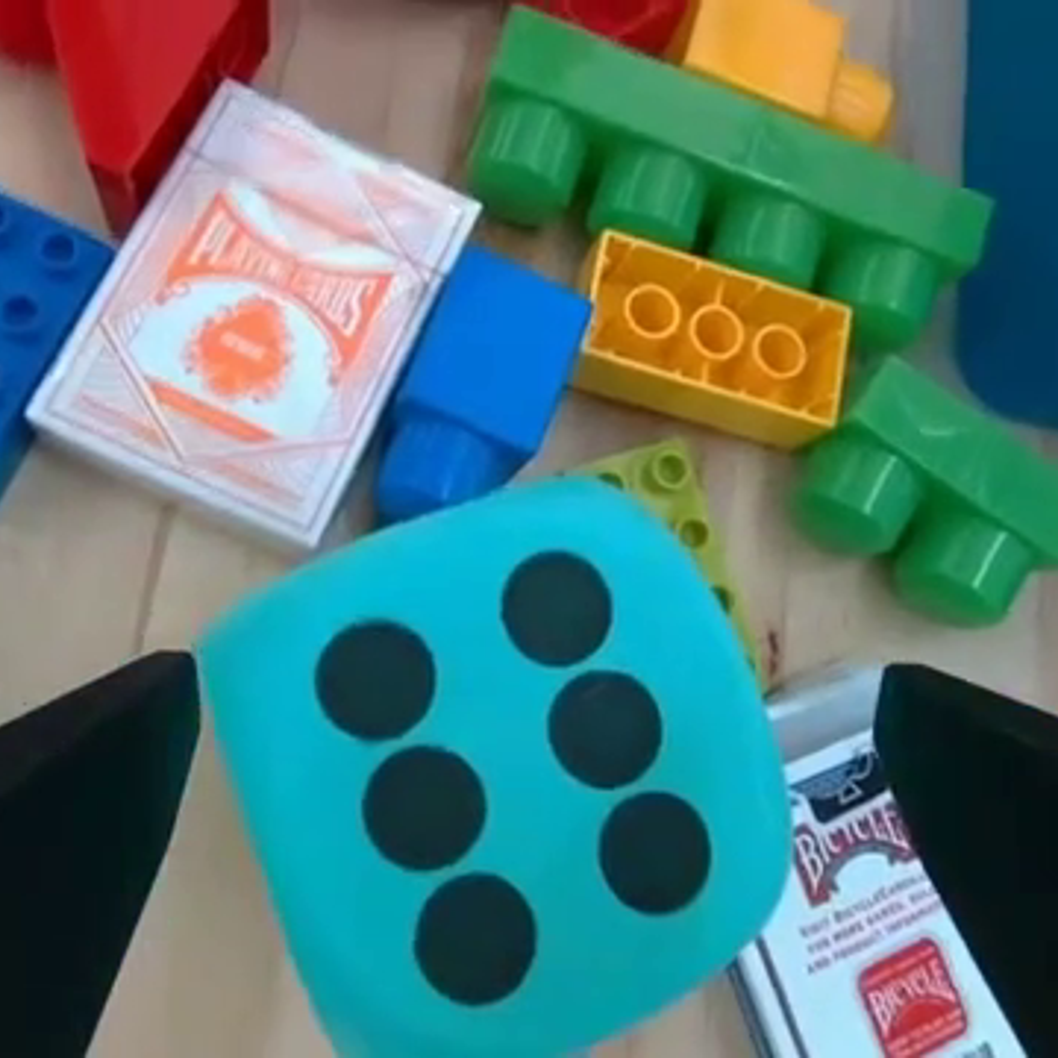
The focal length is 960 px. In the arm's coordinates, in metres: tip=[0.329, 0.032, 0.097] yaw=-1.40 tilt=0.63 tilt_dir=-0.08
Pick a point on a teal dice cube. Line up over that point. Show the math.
Teal dice cube: pixel (495, 774)
Where the gripper would land: (488, 713)
Offset right in the image ~ 0.001 m
Offset up in the image ~ -0.008 m
Image right, in the arm's axes = (cos(yaw), sin(yaw)) = (cos(-1.40), sin(-1.40)) = (0.170, -0.985)
Image up, in the arm's axes = (-sin(yaw), cos(yaw)) = (0.985, 0.170)
Move = offset right * image right + offset up * image up = 0.001 * (0.170, -0.985) + (-0.008) * (0.985, 0.170) = (-0.008, -0.002) m
Target = tip + move = (0.329, 0.032) + (-0.008, -0.002) = (0.321, 0.030) m
Length of the move = sqrt((-0.008)**2 + (-0.002)**2) = 0.008 m
Lined up to begin with (within 0.02 m)? 0.008 < 0.02, so yes
